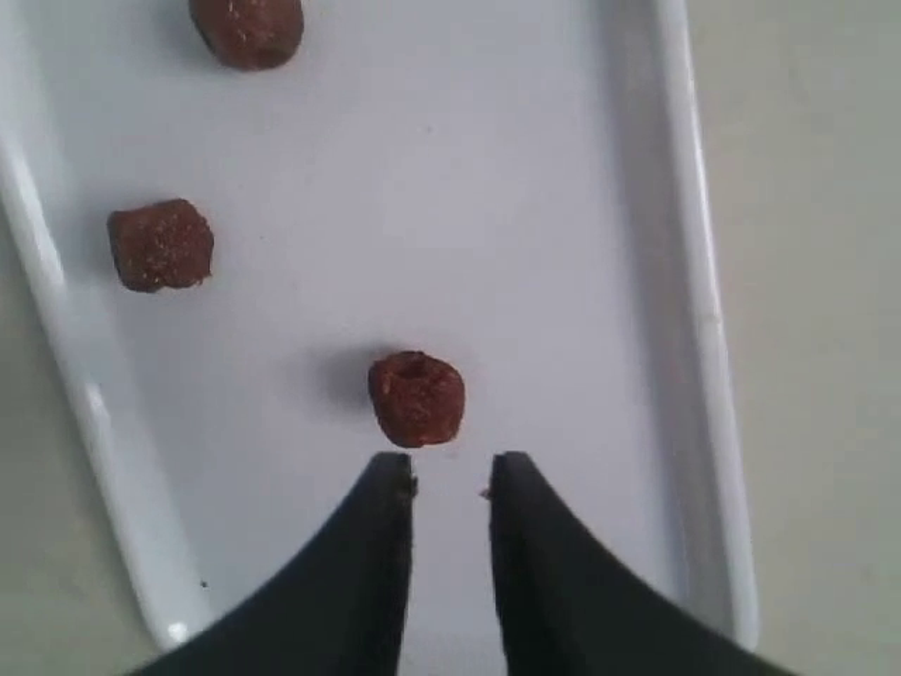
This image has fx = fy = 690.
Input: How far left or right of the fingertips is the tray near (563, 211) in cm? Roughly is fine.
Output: Right by 3 cm.
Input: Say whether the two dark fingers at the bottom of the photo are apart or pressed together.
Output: The fingers are apart, with a gap between them.
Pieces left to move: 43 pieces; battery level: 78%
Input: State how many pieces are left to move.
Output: 43 pieces
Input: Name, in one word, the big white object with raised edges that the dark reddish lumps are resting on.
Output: Tray
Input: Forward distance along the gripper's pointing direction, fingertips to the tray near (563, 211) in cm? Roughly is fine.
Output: 8 cm.
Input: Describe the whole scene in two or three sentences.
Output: A white tray with raised edges sits on a pale surface, seen from above. Three small, dark reddish-brown lumps lie in it, one of them cut off by the top edge of the photo. Two dark gripper fingers reach in from the bottom, with a gap between them.
